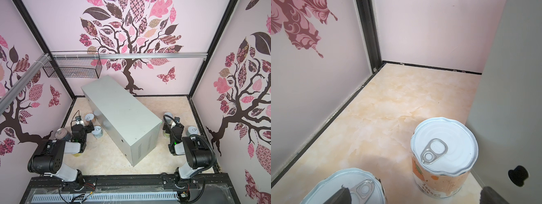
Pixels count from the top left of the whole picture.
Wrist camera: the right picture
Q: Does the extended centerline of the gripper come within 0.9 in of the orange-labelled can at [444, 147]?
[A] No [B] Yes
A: A
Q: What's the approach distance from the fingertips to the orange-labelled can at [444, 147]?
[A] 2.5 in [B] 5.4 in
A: A
